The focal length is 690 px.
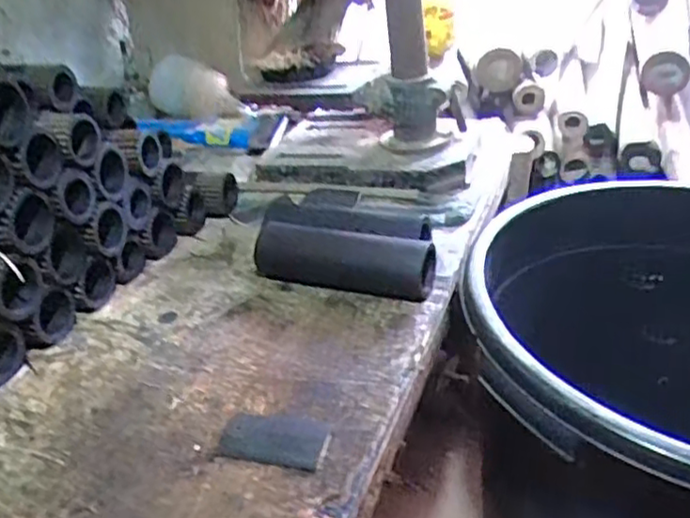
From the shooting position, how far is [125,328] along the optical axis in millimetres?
657

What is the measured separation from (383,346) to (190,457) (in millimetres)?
187

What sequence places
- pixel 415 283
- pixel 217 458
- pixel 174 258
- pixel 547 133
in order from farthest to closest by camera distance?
pixel 547 133, pixel 174 258, pixel 415 283, pixel 217 458

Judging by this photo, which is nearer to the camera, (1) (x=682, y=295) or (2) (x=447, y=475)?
(1) (x=682, y=295)

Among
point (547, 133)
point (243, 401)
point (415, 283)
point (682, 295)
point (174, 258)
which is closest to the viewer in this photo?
point (243, 401)

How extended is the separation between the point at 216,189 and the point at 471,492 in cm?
62.2

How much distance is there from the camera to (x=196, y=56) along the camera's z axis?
3.740 feet

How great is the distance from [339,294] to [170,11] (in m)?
0.665

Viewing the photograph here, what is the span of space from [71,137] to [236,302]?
0.704 feet

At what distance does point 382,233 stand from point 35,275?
12.50 inches

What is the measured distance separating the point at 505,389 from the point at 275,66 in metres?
0.509

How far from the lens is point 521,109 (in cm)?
110.4

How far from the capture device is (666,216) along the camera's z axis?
843 millimetres

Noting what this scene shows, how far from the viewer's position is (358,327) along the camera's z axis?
630 mm

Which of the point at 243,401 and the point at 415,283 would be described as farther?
the point at 415,283

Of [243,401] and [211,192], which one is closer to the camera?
[243,401]

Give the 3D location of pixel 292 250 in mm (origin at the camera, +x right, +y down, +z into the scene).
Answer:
(-52, -8, 696)

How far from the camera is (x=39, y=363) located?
0.622m

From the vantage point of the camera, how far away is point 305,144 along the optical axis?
94.6 cm

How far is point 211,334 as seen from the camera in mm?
641

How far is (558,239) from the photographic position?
2.813ft

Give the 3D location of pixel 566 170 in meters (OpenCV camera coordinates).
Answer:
(0.355, -0.142, 1.111)

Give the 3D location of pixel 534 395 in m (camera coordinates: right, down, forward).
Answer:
(0.149, 0.107, 0.546)
